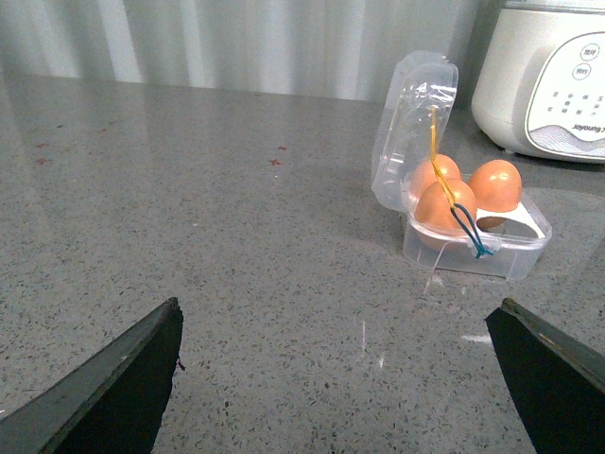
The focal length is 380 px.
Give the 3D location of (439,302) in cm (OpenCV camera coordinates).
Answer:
(9.2, 4.6, 25.2)

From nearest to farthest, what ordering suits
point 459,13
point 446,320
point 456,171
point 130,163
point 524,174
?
1. point 446,320
2. point 456,171
3. point 130,163
4. point 524,174
5. point 459,13

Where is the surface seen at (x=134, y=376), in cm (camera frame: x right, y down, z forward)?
(-3.4, 2.9, 7.6)

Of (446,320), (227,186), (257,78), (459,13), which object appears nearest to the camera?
(446,320)

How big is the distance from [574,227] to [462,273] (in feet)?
0.52

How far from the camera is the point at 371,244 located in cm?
30.5

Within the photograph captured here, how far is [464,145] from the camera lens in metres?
0.53

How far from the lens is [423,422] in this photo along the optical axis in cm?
18.0

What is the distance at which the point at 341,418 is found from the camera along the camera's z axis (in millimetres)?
179

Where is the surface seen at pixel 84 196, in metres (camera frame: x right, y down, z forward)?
(-0.202, -0.034, 0.348)

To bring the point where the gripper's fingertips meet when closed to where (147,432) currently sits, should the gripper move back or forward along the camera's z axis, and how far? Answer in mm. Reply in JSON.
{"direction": "back", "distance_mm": 19}

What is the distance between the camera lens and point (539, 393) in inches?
3.27

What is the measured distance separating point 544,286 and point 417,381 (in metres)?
0.14

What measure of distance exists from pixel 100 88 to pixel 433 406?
776 mm

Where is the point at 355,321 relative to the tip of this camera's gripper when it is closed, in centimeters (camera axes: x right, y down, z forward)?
(2.4, 3.3, 13.2)

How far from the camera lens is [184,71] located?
741 mm

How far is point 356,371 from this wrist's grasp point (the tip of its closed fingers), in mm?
116

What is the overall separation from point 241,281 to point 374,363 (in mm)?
104

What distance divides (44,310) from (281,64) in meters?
0.62

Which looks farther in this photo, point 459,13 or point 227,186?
point 459,13

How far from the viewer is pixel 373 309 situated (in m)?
0.24

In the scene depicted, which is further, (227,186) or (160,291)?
(227,186)

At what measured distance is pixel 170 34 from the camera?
0.71 metres

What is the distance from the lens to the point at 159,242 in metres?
0.29

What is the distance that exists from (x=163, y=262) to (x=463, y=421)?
0.694 feet

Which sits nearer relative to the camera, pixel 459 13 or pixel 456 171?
pixel 456 171

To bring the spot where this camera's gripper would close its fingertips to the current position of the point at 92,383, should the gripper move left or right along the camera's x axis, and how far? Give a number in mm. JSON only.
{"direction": "left", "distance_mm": 47}
